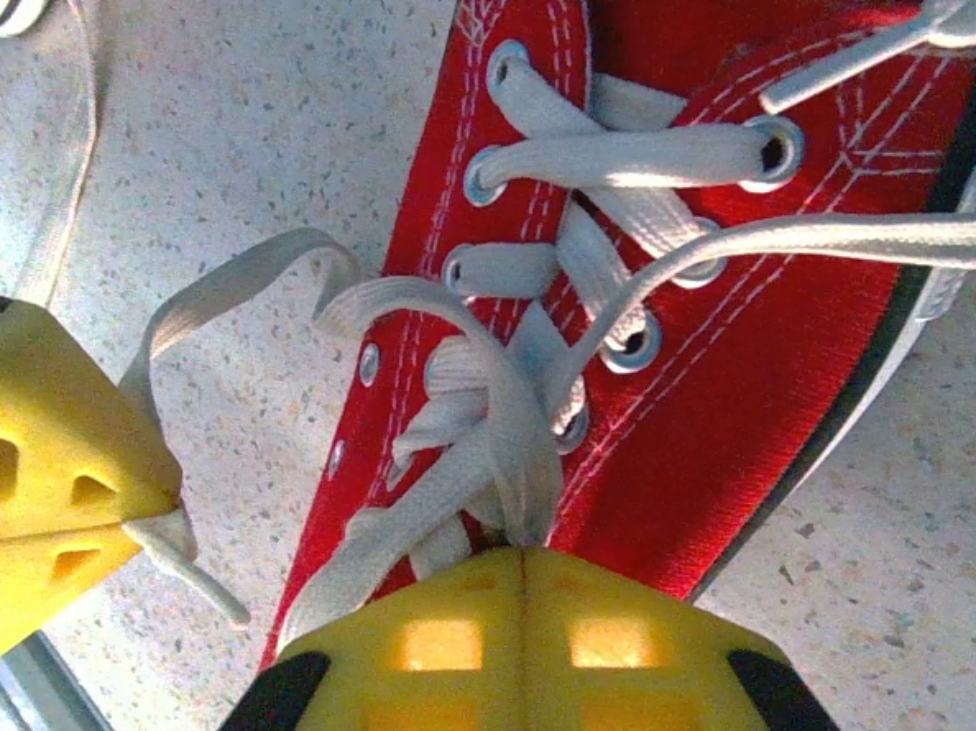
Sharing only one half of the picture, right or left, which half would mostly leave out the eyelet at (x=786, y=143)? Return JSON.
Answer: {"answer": "left"}
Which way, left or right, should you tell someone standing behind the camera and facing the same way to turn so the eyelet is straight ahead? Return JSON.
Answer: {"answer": "right"}
